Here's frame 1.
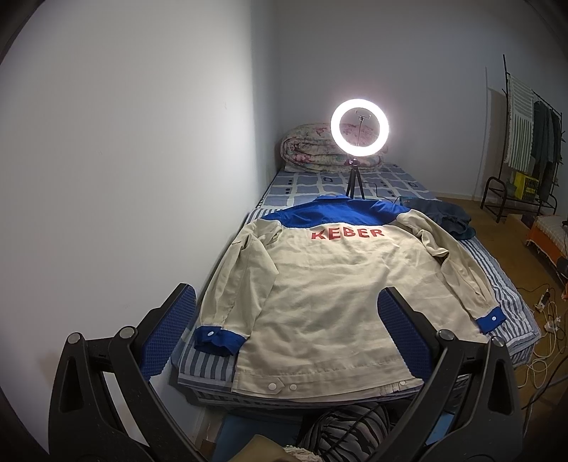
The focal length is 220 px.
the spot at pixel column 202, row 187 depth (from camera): 0.538 m
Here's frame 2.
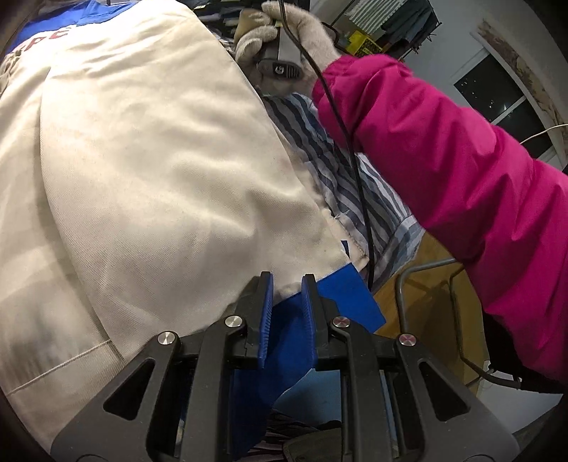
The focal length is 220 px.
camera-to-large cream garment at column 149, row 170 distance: 0.110 m
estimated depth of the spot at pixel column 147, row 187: 0.105 m
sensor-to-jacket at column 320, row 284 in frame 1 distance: 0.517 m
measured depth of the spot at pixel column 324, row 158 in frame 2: 0.229 m
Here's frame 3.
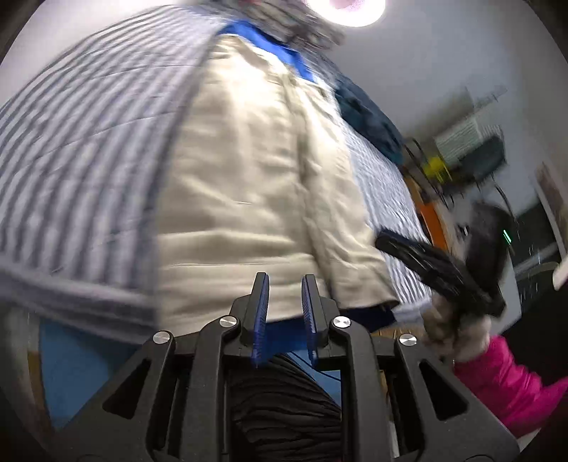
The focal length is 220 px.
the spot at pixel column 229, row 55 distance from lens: 0.277 m
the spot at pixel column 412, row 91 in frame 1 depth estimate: 1.445 m
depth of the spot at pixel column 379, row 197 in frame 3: 0.462 m
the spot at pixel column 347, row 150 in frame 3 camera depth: 0.386 m
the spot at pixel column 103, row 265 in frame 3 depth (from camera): 0.116 m
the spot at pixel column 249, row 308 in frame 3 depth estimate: 0.087 m
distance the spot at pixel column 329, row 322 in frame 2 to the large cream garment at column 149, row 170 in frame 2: 0.127 m
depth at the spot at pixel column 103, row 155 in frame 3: 0.140 m
